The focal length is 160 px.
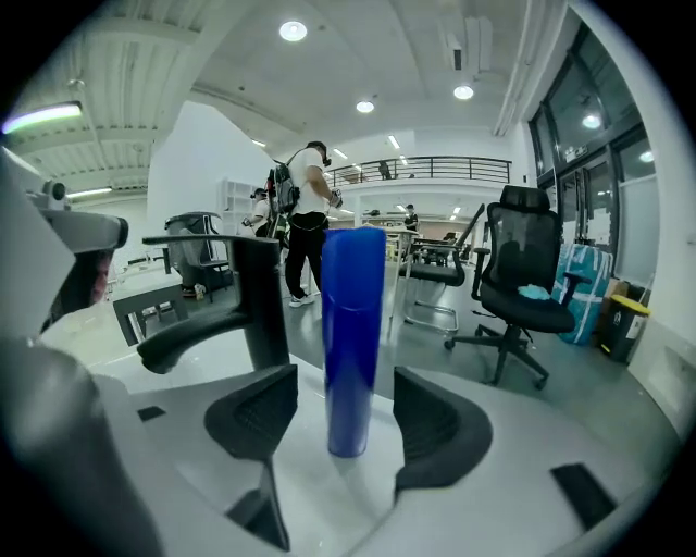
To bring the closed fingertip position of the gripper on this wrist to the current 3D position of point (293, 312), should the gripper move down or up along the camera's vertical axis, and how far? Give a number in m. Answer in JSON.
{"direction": "down", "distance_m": 0.205}

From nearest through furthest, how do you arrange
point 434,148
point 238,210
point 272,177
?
point 272,177
point 238,210
point 434,148

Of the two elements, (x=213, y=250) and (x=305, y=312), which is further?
(x=213, y=250)

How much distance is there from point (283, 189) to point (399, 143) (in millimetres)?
5934

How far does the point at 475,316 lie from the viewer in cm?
137.5

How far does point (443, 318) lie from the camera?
53.07 inches

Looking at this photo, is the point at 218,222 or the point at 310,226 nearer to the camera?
the point at 310,226

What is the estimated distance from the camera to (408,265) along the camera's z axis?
3.844ft

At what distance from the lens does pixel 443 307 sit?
1508 millimetres

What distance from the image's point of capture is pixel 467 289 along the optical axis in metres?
2.255

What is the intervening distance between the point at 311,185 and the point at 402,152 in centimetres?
568.4

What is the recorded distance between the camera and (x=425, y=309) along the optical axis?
1537mm

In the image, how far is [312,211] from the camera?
118.7 cm

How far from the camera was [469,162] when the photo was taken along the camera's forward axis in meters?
3.581

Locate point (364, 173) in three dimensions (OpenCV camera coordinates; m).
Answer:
(0.624, -4.065, 5.293)

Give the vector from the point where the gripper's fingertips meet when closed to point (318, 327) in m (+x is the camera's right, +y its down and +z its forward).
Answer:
(-0.223, 0.282, 1.139)

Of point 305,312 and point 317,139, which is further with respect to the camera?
point 317,139

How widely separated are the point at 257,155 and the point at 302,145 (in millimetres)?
3902

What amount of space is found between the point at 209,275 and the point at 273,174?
4.806ft

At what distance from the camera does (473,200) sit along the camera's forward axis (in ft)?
13.239

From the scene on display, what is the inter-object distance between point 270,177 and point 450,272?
161.5 cm

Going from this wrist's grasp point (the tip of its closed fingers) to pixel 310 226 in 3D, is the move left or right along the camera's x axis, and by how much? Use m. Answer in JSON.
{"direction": "left", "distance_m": 0.282}

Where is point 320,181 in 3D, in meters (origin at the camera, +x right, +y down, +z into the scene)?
(-0.200, -0.759, 1.074)

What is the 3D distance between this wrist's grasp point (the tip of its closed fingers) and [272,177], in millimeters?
1527

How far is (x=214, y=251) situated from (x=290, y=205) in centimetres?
145.5

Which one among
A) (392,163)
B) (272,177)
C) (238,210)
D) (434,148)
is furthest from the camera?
(392,163)

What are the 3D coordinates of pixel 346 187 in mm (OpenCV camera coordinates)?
(-48, -3481, 5361)
